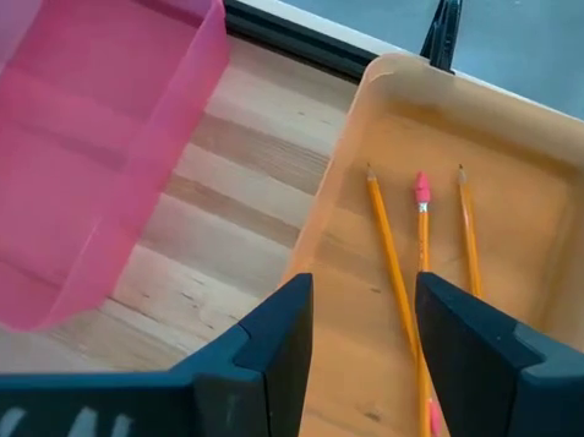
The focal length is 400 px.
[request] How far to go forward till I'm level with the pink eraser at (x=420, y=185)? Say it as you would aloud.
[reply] nineteen centimetres
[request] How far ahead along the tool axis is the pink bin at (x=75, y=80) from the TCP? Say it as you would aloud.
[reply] twenty-five centimetres
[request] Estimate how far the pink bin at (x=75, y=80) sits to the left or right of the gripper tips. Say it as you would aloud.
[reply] left twenty-two centimetres
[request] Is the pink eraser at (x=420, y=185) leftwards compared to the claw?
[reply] no
